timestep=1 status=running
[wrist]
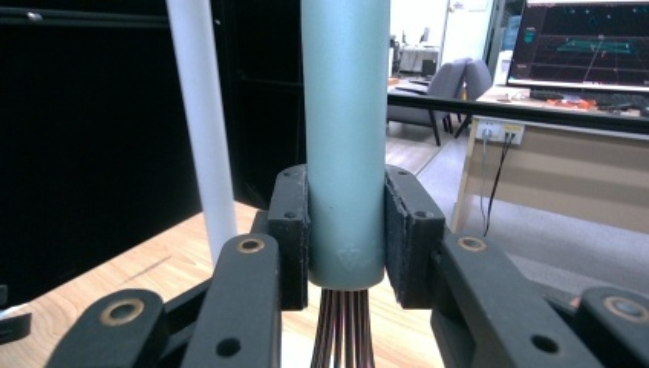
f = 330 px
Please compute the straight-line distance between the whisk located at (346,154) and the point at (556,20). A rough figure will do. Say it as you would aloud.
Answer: One hundred seventy centimetres.
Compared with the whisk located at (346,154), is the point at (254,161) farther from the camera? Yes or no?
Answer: Yes.
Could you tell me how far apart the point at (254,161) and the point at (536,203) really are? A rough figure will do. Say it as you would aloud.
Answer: One hundred twenty-seven centimetres.
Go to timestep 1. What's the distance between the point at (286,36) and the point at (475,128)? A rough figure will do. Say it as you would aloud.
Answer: Eighty-five centimetres.
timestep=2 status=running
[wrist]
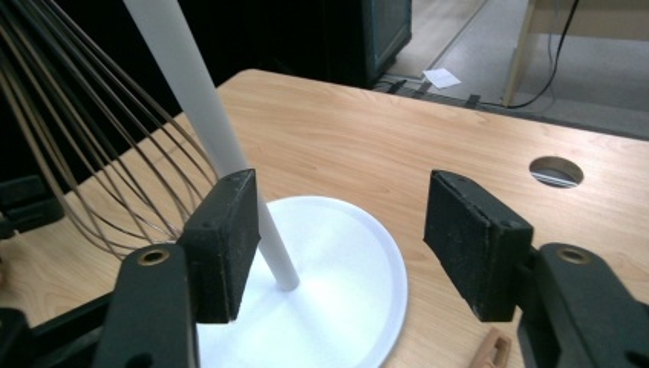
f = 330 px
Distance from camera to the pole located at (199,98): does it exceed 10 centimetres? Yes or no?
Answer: Yes.
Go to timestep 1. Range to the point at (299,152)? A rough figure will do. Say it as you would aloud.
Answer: One hundred fifty-two centimetres.
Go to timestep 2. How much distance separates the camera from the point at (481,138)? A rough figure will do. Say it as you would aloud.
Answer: Forty-one centimetres.
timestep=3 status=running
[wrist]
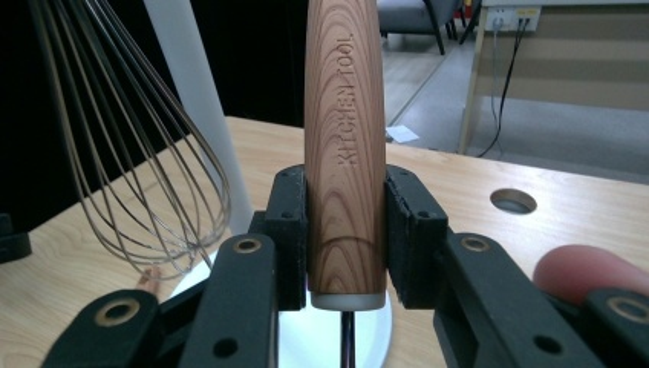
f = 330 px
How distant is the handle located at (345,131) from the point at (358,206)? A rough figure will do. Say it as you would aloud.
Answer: Two centimetres.
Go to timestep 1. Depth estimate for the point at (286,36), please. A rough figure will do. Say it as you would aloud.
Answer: One hundred thirty centimetres.
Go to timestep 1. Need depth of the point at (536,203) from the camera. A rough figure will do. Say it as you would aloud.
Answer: One hundred thirty-eight centimetres.
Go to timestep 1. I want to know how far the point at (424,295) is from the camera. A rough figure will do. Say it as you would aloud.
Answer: Eight centimetres.
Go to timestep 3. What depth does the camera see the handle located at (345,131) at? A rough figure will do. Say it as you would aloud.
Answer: Nine centimetres.
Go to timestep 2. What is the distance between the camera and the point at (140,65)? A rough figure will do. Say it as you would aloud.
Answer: One hundred thirteen centimetres.
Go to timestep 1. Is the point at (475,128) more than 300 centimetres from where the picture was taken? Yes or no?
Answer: No.
